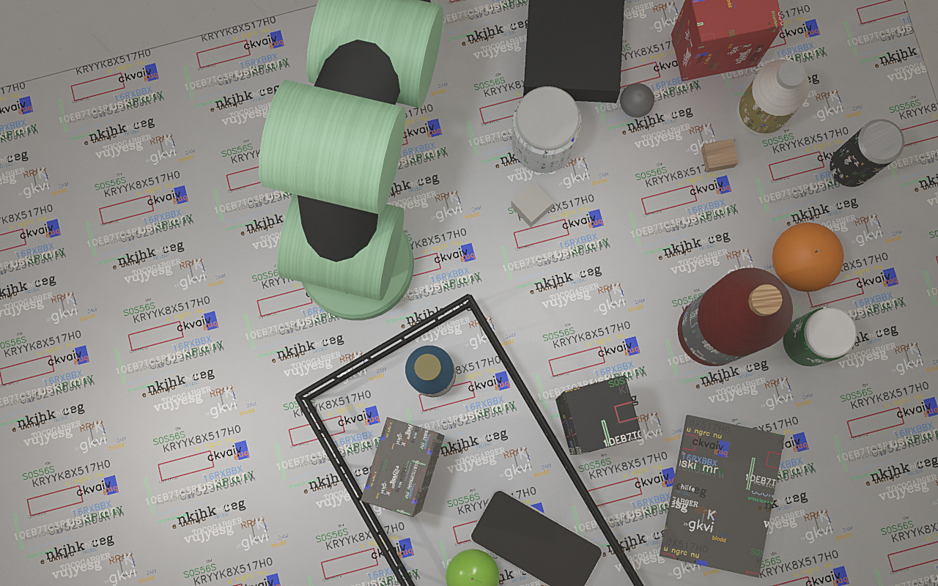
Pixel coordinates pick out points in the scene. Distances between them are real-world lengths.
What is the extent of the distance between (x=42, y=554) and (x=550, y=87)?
836mm

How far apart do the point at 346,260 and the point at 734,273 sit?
414 mm

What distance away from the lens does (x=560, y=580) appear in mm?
1513

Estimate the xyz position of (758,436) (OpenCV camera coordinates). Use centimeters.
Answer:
(35.1, 17.3, 152.4)

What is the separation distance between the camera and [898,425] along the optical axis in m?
1.54

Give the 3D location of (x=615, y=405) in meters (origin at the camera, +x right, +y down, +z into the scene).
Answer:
(0.157, 0.121, 1.353)

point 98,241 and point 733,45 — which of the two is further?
point 98,241

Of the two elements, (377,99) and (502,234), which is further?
(502,234)

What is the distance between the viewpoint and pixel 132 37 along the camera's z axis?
7.873 feet

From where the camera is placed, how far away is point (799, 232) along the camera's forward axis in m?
1.50

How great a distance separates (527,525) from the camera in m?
1.52

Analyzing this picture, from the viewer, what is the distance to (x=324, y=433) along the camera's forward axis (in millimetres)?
1530

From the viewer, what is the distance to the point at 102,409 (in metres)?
1.56

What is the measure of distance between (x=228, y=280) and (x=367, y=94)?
0.45 metres

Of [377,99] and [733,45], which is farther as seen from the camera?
[733,45]

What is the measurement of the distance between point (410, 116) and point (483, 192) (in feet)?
0.44

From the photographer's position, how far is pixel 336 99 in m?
1.19
